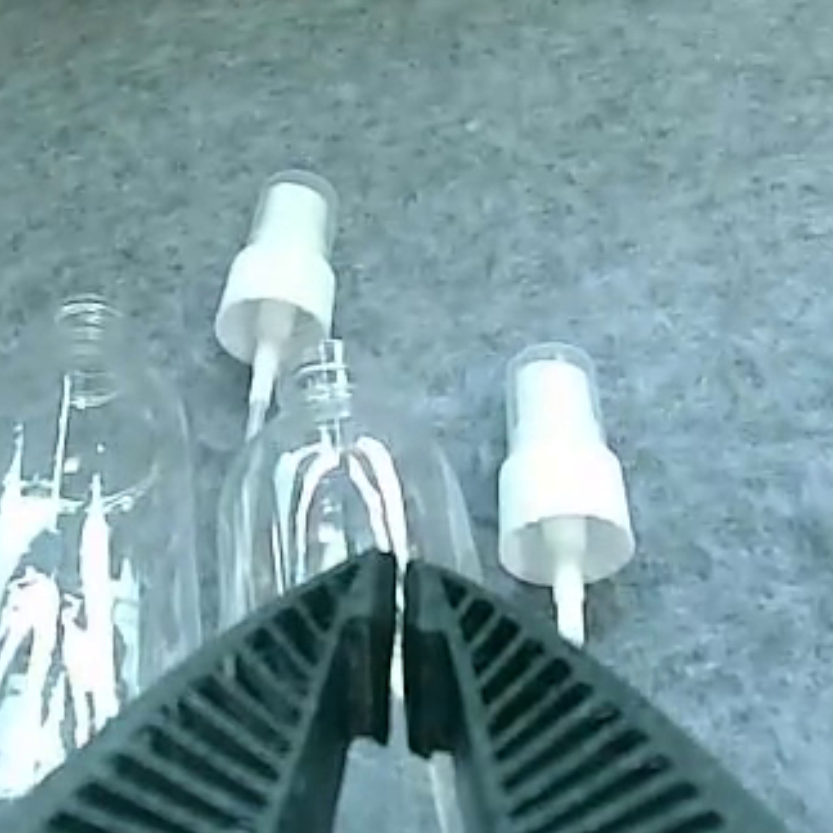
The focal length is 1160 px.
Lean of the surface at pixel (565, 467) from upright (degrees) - 80 deg
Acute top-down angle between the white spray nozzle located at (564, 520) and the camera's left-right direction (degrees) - 86 deg
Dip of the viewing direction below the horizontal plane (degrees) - 53 deg
